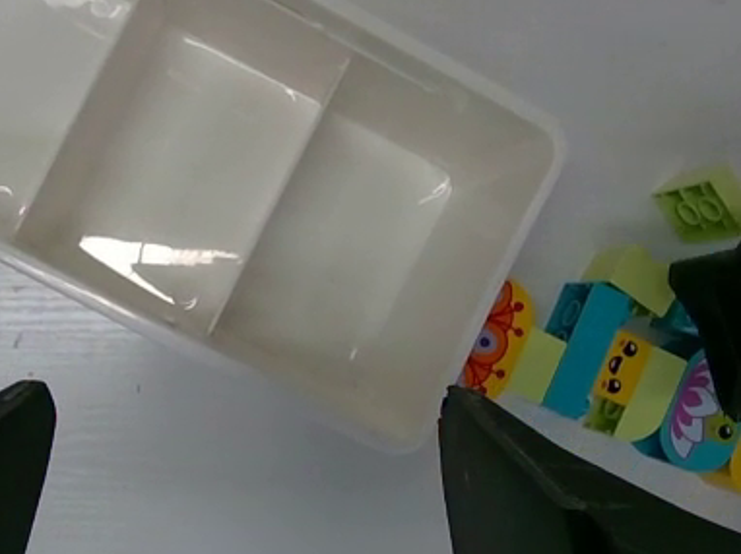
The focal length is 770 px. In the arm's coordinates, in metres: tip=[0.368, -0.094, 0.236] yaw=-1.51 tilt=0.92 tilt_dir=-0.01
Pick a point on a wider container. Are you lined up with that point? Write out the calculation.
Wider container: at (51, 66)
Going straight down, the gripper lands at: (217, 374)
Error right in the picture ≈ -0.078 m
Error up in the picture ≈ 0.143 m
Picture right, in the arm's axes = (cos(yaw), sin(yaw)) = (cos(-1.51), sin(-1.51)) = (0.061, -0.998)
Picture up, in the arm's axes = (-sin(yaw), cos(yaw)) = (0.998, 0.061)
Move = error right × picture right + error up × picture up = -0.078 × (0.061, -0.998) + 0.143 × (0.998, 0.061) = (0.138, 0.087) m
Target = tip + move = (0.368, -0.094) + (0.138, 0.087) = (0.506, -0.007) m
Length of the move = √(0.138² + 0.087²) = 0.163 m
Lined up (within 0.02 m)? 0.163 ≥ 0.02, so no
